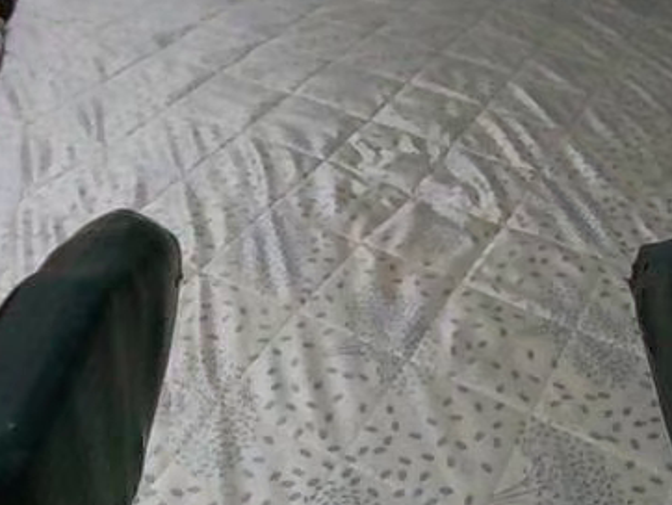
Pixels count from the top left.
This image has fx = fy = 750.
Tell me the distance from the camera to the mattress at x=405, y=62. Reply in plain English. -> The camera is 0.911 m from the mattress at x=405, y=62.
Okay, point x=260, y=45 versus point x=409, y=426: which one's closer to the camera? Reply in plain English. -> Going with point x=409, y=426.
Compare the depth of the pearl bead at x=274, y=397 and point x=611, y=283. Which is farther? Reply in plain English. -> I can't answer that: there isn't a pearl bead in the photo.
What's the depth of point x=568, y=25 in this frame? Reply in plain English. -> Somewhere near 1.020 m.
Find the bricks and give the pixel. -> I can't tell, because I don't see any bricks.
